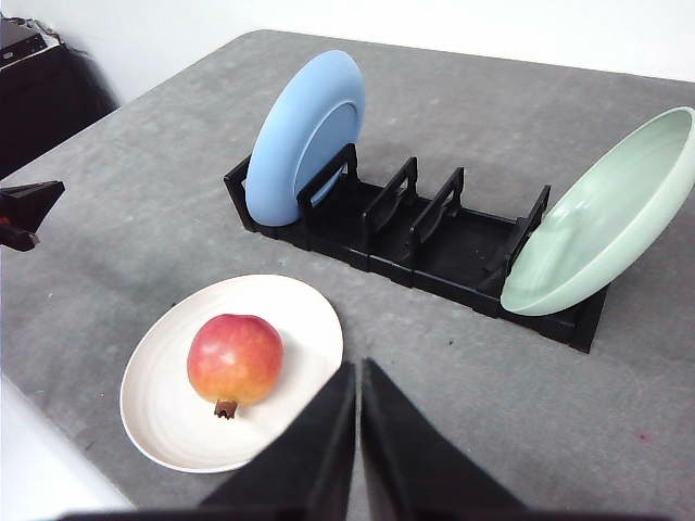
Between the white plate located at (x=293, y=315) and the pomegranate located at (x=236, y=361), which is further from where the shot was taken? The white plate
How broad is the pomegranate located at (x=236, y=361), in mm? About 80 mm
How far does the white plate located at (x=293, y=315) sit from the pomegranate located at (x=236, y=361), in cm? About 10.7 cm
